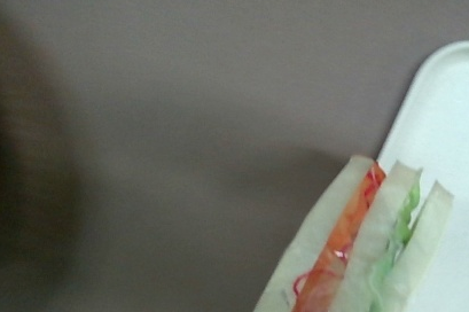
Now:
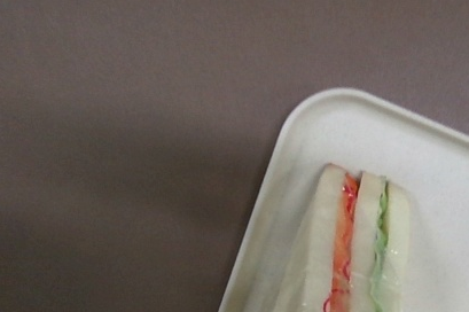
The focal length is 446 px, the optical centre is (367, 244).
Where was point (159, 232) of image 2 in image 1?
[303, 158]
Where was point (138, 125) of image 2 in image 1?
[295, 66]
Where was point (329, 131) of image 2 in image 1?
[455, 79]
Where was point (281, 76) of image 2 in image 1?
[419, 29]
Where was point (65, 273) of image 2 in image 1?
[223, 189]
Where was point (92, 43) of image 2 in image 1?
out of view
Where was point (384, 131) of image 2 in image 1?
out of view
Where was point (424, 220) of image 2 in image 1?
out of view
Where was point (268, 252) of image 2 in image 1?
hidden
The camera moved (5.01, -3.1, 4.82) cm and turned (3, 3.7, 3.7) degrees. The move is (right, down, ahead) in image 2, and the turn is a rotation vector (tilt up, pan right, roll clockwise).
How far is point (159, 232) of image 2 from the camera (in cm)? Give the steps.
Same point in image 1: (303, 158)
Lens distortion: small
Without the rotation = (303, 158) rotated by (-3, -3.7, -3.7) degrees = (269, 186)
Parallax in x = 269 - 159 = 110 px
Pixels from centre = 269 - 367 = -98 px
Depth = (focal length * move right - pixels from centre * move ahead) / parallax = (446 * 5.01 - (-98) * 4.82) / 110 = (2234.46 - (-472.36)) / 110 = 2706.82 / 110 = 24.6 cm
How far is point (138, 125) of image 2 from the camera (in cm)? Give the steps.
Same point in image 1: (295, 66)
Lens distortion: small
Without the rotation = (295, 66) rotated by (-3, -3.7, -3.7) degrees = (256, 96)
Parallax in x = 256 - 138 = 118 px
Pixels from centre = 256 - 367 = -111 px
Depth = (focal length * move right - pixels from centre * move ahead) / parallax = (446 * 5.01 - (-111) * 4.82) / 118 = (2234.46 - (-535.02)) / 118 = 2769.48 / 118 = 23.5 cm
